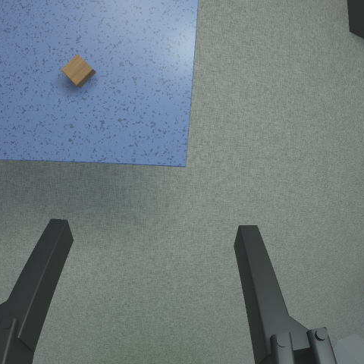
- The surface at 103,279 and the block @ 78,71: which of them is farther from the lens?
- the surface at 103,279
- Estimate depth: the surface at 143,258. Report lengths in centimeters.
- 120.4cm
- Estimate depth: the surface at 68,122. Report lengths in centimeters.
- 33.7cm
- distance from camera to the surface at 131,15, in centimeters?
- 31.7cm
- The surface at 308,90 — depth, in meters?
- 1.159m
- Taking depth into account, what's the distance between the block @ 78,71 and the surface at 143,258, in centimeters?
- 104.0cm
